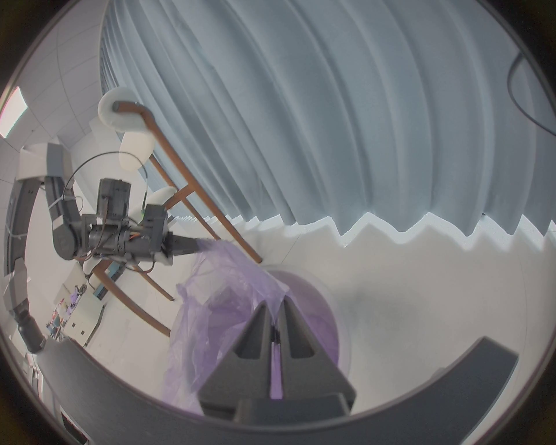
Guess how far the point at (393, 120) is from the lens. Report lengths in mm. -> ~224 millimetres
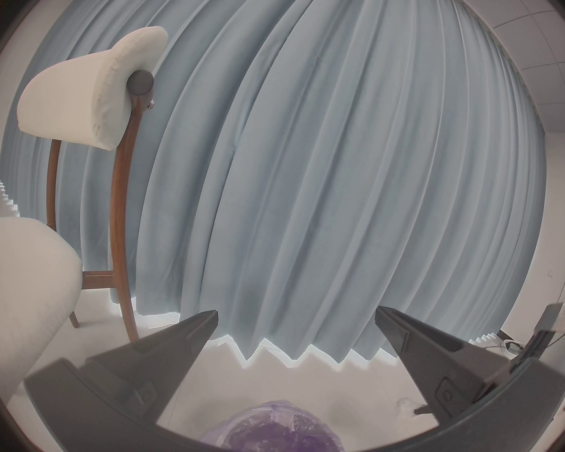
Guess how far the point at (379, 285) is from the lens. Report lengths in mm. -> ~523 millimetres
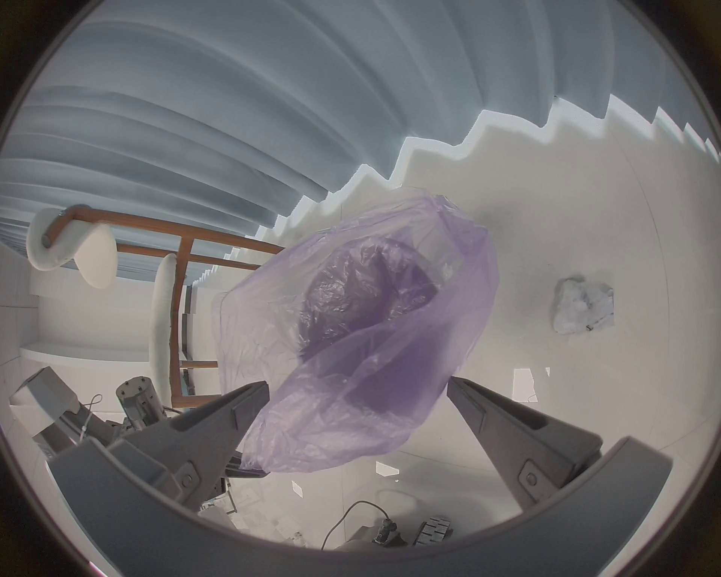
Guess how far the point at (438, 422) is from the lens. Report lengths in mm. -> ~346 millimetres
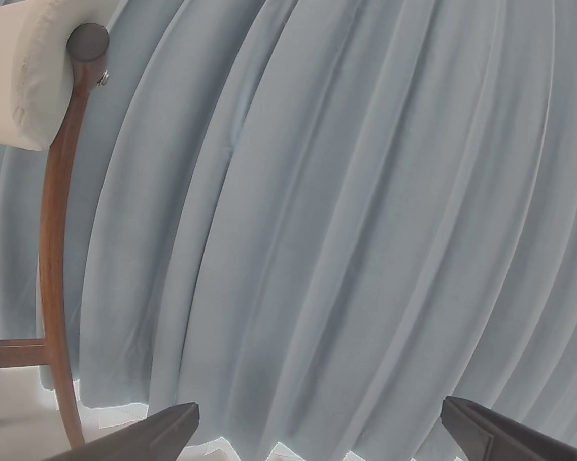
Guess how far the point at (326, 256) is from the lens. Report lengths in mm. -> ~418 millimetres
